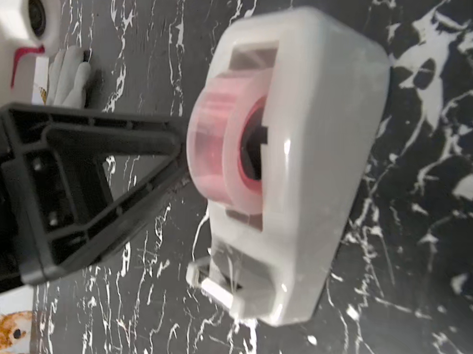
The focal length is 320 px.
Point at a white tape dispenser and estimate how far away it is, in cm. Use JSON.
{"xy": [291, 101], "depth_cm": 10.8}
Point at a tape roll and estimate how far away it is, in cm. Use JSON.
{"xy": [234, 95], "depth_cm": 11.4}
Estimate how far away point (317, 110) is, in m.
0.110
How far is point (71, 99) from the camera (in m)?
0.351
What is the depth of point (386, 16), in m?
0.130
